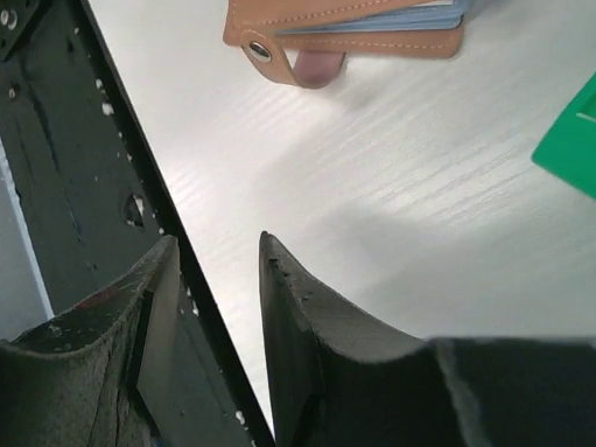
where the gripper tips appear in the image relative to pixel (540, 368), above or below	above
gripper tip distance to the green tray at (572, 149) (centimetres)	9.9
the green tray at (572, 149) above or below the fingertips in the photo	above
